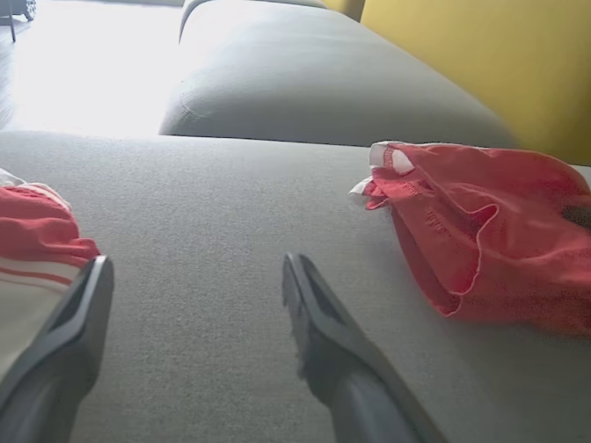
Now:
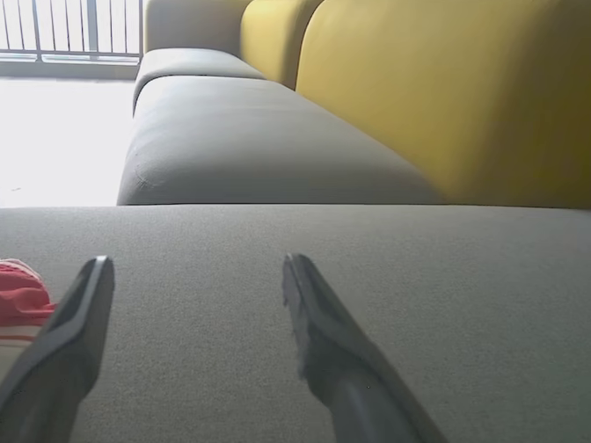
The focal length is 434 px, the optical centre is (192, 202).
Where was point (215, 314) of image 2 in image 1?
[268, 265]
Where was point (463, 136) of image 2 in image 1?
[561, 83]
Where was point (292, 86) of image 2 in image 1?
[356, 17]
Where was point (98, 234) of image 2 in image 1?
[137, 164]
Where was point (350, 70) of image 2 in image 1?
[427, 1]
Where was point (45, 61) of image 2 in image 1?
out of view
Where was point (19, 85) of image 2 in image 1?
[63, 7]
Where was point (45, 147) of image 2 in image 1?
[86, 72]
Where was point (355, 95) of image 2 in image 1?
[430, 30]
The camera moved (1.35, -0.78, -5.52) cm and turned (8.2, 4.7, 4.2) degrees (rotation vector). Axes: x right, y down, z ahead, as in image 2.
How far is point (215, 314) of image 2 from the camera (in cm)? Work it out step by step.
Match in image 1: (268, 265)
Lens distortion: small
Corrected for the turn = (268, 265) rotated by (-8.2, -4.7, -4.2) degrees = (240, 324)
Parallax in x = 240 − 215 = 25 px
Pixels from centre = 240 − 192 = 48 px
Depth = (focal length × move right − pixels from centre × move ahead) / parallax = (434 × 1.35 − 48 × (-5.52)) / 25 = (585.9 − (-264.96)) / 25 = 850.86 / 25 = 34.0 cm
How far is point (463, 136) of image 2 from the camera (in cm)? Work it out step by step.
Match in image 1: (561, 83)
Lens distortion: too large to triangulate
Estimated depth ≈ 74.5 cm
